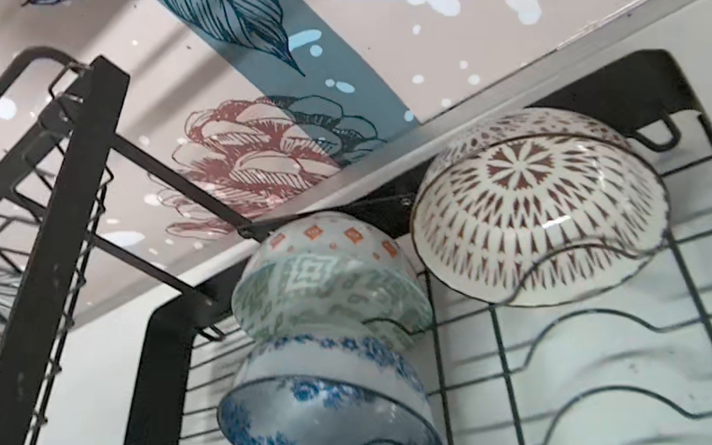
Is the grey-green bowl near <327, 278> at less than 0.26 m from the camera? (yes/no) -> no
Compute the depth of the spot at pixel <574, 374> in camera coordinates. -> It's roughly 32.1 cm from the lens.
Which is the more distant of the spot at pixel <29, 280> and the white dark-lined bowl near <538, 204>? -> That's the white dark-lined bowl near <538, 204>.
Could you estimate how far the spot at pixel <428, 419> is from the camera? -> Its depth is about 30.2 cm.
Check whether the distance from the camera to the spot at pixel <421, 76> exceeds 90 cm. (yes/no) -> no
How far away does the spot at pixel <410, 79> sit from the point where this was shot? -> 48.5 cm.
